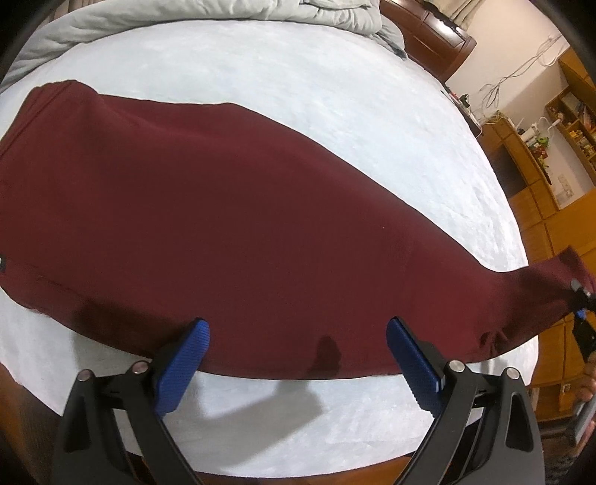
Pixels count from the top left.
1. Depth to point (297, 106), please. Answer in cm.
26.8
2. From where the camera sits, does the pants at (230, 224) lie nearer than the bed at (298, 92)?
yes
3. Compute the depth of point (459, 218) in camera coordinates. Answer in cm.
32.4
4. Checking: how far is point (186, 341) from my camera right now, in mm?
88
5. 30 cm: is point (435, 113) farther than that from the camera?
yes
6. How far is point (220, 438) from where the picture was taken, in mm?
110
